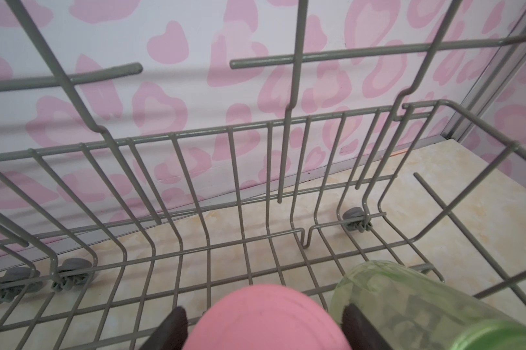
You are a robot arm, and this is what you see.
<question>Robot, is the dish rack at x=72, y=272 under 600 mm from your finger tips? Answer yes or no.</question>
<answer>Yes.</answer>
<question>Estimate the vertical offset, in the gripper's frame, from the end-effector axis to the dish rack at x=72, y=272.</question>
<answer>77 mm down.</answer>
